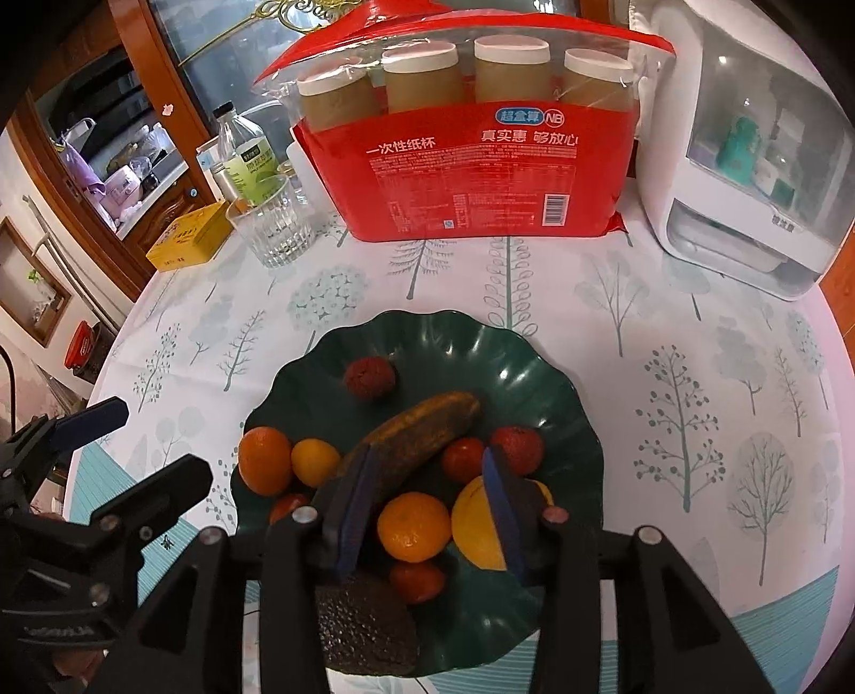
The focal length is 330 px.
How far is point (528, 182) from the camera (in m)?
0.231
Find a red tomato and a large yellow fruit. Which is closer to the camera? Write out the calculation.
Red tomato: at (461, 456), depth ~ 17.8 cm
Large yellow fruit: at (473, 531), depth ~ 14.1 cm
Depths: 14.1 < 17.8
Closer: large yellow fruit
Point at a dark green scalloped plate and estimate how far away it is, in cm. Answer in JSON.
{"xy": [482, 613], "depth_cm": 14.6}
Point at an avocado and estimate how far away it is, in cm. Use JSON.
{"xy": [366, 627], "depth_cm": 11.2}
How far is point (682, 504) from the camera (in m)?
0.157
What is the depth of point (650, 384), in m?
0.202
